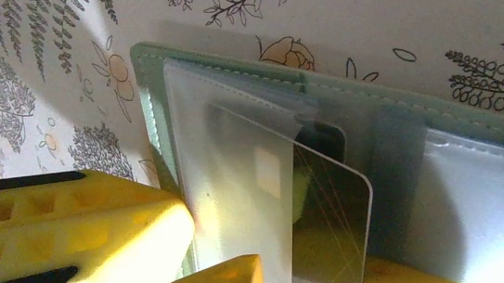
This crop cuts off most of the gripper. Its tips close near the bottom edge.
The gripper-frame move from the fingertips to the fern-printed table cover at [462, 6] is 0.030 m right, 0.065 m up and 0.004 m forward.
